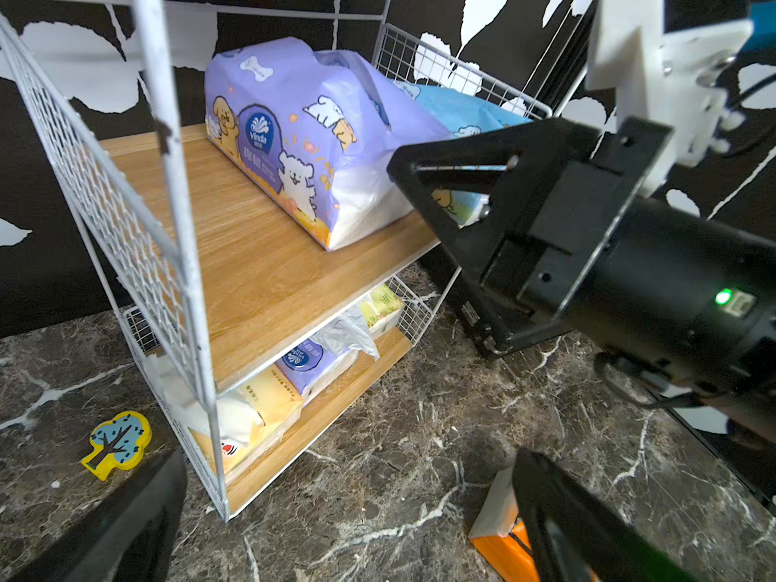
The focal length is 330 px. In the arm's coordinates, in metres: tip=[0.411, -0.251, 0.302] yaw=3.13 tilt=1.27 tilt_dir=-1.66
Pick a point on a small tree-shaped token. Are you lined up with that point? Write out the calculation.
Small tree-shaped token: pixel (119, 439)
Where the gripper would land if lowered straight down: (280, 578)
Error right in the picture ≈ -0.167 m
Error up in the picture ≈ 0.092 m
Picture right, in the arm's axes = (cos(yaw), sin(yaw)) = (cos(3.13), sin(3.13)) = (-1.000, 0.012)
Picture up, in the arm's axes = (-sin(yaw), cos(yaw)) = (-0.012, -1.000)
Move = error right * picture right + error up * picture up = -0.167 * (-1.000, 0.012) + 0.092 * (-0.012, -1.000) = (0.166, -0.094) m
New position = tip + move = (0.411, -0.251) + (0.166, -0.094) = (0.577, -0.345) m
Distance to move = sqrt(0.166^2 + (-0.094)^2) = 0.191 m
Lined up (within 0.02 m)? 0.191 >= 0.02, so no
